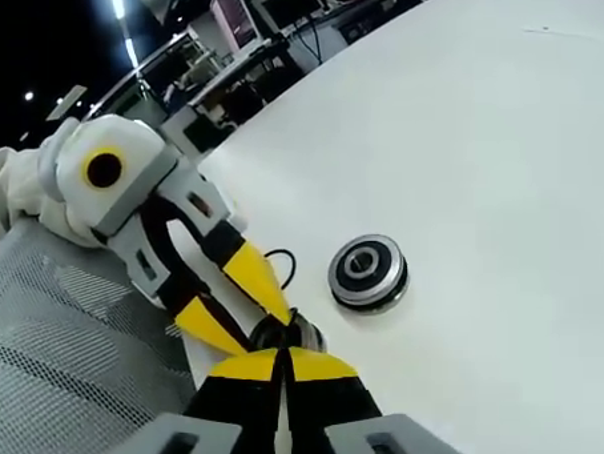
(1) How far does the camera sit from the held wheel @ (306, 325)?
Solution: Roughly 14.0 centimeters
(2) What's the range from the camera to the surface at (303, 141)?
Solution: Roughly 33.5 centimeters
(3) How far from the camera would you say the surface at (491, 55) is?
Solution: Roughly 24.2 centimeters
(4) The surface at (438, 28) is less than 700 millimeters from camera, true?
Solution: Yes
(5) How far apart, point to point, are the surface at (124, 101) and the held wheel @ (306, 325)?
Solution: Roughly 551.3 centimeters
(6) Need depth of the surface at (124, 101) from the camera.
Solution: Roughly 400.3 centimeters
